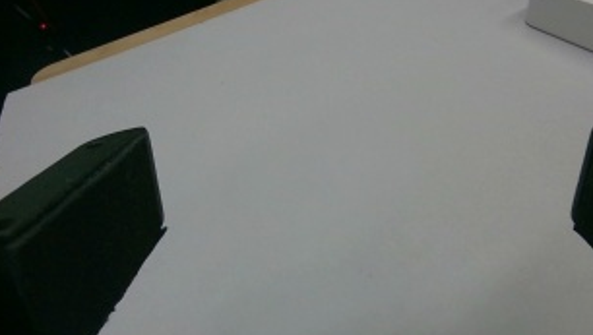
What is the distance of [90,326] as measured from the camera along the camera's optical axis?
2.84 inches

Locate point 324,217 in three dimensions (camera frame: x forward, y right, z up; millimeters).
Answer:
(224, 15, -27)

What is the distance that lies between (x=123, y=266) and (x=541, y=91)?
0.858ft

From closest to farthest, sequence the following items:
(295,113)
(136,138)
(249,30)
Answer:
(136,138) → (295,113) → (249,30)

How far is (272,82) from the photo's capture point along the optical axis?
34.4 centimetres

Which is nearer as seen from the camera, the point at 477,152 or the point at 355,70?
the point at 477,152

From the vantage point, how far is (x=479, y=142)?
0.767 feet

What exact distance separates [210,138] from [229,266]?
0.385 feet

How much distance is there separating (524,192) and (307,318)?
0.12 meters

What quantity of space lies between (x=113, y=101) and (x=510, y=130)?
327 mm

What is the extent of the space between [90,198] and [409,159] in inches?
7.62

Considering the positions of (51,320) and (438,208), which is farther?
(438,208)

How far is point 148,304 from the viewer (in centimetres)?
21.3

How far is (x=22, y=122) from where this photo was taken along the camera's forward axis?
0.40 metres

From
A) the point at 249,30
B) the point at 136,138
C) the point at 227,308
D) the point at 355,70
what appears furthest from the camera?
the point at 249,30

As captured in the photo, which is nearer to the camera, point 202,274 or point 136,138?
point 136,138

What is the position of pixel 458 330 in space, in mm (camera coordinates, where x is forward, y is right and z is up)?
(162, 64, -65)

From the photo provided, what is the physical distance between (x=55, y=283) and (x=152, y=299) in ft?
0.53

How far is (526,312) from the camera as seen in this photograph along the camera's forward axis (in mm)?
159

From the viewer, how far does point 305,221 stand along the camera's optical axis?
0.739 feet

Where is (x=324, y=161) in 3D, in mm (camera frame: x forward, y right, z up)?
(257, 18, 4)

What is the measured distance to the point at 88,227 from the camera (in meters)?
0.07

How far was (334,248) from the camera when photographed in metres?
0.21
